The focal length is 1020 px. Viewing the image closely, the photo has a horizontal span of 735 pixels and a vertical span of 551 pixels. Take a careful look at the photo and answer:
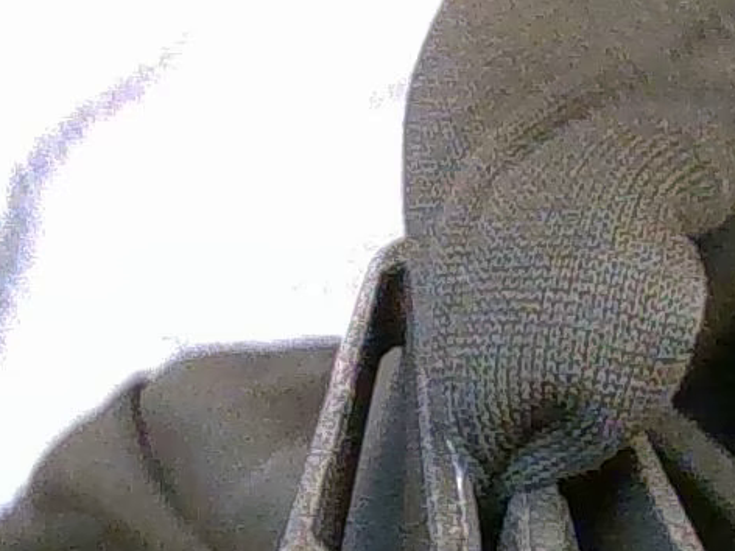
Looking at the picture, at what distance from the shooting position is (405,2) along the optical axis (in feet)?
1.076

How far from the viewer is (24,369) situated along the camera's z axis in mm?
247

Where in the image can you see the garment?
(601, 235)

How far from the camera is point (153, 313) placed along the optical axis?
10.18 inches

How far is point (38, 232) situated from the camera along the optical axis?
10.69 inches

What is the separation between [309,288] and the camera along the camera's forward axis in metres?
0.265

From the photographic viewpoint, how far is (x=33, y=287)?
26.1 centimetres
